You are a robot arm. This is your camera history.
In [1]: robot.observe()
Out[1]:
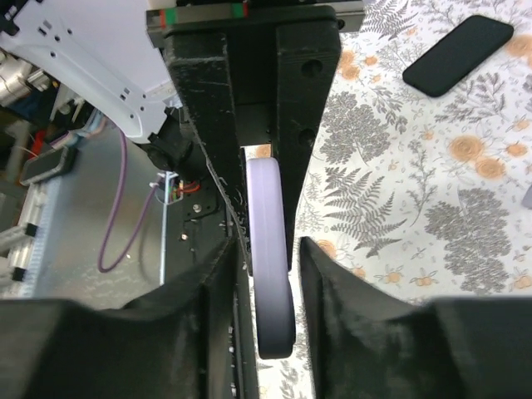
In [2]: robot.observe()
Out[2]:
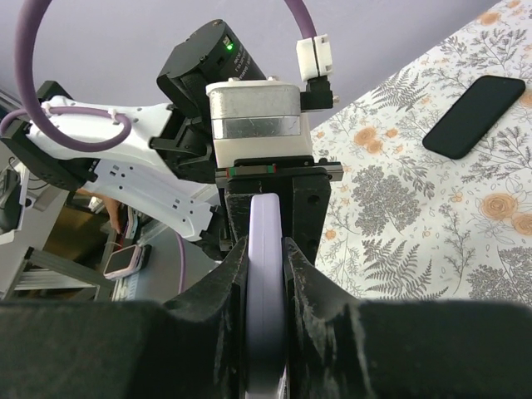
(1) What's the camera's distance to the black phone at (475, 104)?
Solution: The picture puts the black phone at (475, 104) at a depth of 0.51 meters.
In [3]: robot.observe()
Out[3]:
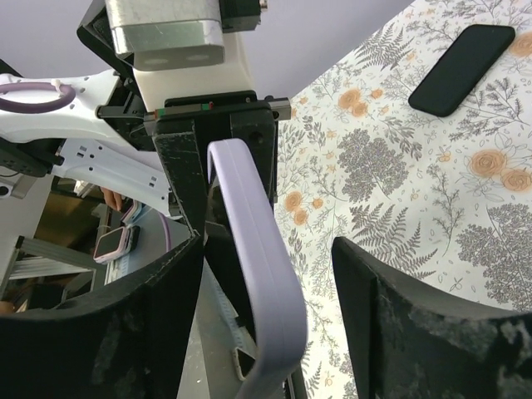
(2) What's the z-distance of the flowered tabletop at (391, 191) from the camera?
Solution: The camera sees the flowered tabletop at (391, 191) at a depth of 0.48 meters.
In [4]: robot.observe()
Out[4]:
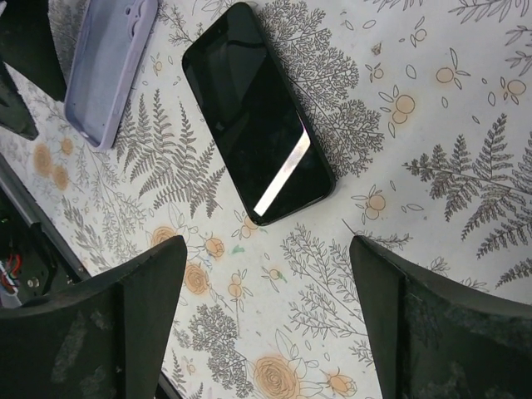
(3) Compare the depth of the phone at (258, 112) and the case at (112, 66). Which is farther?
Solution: Ranking the phone at (258, 112) and the case at (112, 66) by depth, the farther comes out as the case.
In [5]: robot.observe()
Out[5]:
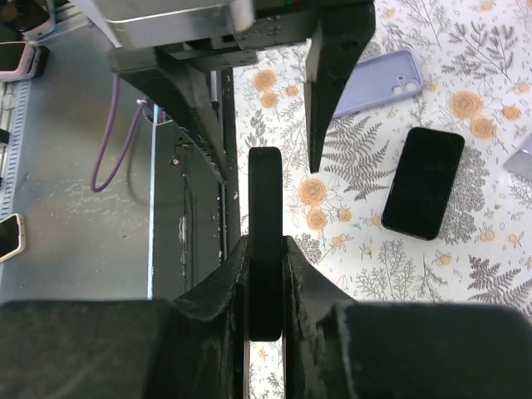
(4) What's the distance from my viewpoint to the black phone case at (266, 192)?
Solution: The range from the camera to the black phone case at (266, 192) is 0.11 meters.
